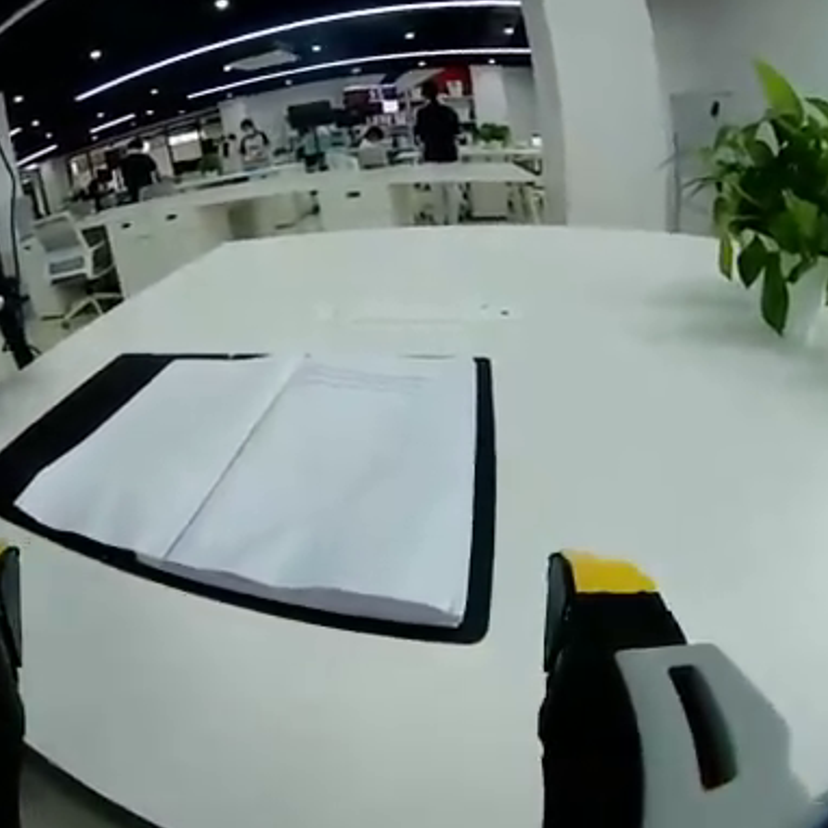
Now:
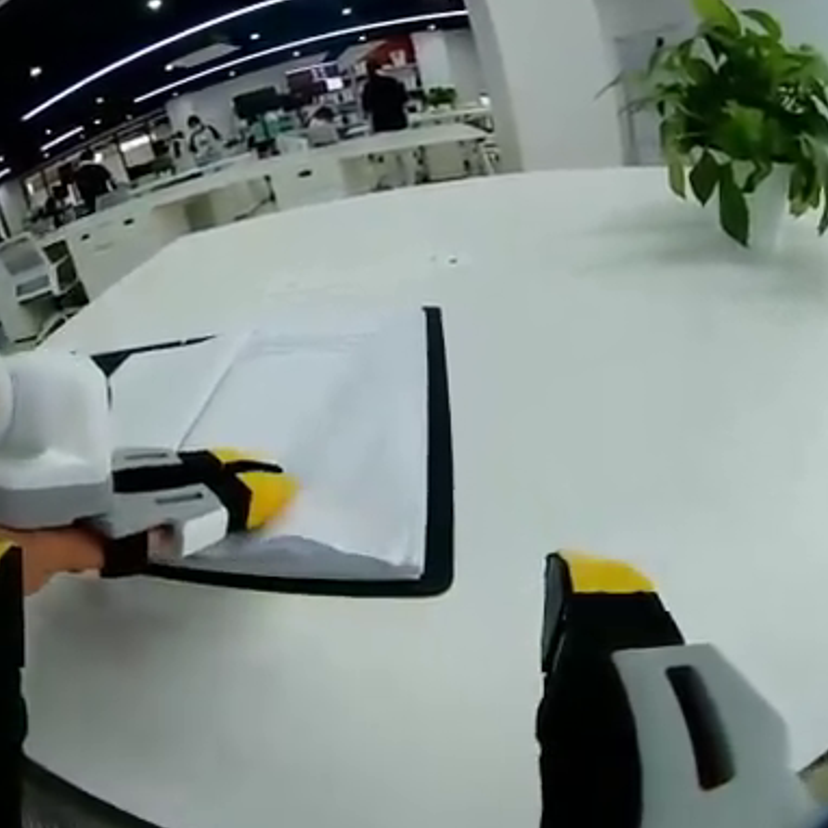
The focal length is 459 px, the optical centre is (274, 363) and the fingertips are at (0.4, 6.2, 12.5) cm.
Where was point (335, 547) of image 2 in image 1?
[379, 590]
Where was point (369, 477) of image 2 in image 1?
[416, 524]
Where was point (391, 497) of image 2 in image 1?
[437, 546]
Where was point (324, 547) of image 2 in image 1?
[367, 588]
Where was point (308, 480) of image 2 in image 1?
[355, 519]
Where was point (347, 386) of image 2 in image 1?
[396, 428]
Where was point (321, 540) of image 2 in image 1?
[365, 581]
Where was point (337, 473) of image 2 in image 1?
[384, 516]
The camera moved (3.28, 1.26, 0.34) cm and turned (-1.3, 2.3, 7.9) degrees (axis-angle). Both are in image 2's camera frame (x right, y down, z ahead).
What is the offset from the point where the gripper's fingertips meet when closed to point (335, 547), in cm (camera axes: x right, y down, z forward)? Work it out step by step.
In image 1: (379, 590)
Lens distortion: too large to triangulate
Depth: about 21.9 cm
Right of the camera: about 3.1 cm
Down from the camera: about 9.4 cm
Offset = (right, down, depth) - fingertips = (3.1, 9.4, 21.9) - (0.4, 6.2, 12.5) = (2.7, 3.2, 9.4) cm
Would closing now pinch that exact spot? no
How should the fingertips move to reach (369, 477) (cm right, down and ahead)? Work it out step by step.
In image 1: (416, 524)
Lens distortion: too large to triangulate
Depth: about 25.9 cm
Right of the camera: about 5.6 cm
Down from the camera: about 6.7 cm
Offset = (right, down, depth) - fingertips = (5.6, 6.7, 25.9) - (0.4, 6.2, 12.5) = (5.2, 0.5, 13.4) cm
Would closing now pinch that exact spot? no
